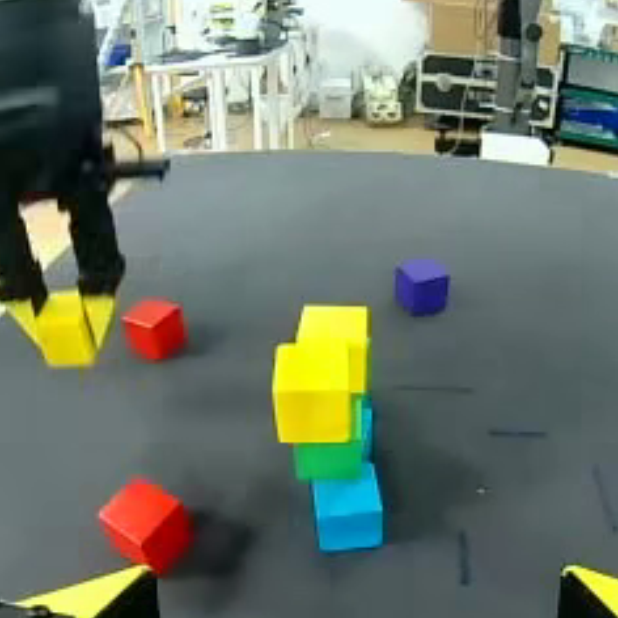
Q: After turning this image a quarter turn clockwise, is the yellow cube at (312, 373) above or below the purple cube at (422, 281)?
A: above
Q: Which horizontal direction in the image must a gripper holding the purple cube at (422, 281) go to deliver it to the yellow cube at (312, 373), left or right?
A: left
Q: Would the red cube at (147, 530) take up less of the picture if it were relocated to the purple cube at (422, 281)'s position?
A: yes
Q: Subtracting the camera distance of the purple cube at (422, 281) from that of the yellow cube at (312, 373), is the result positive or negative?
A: negative
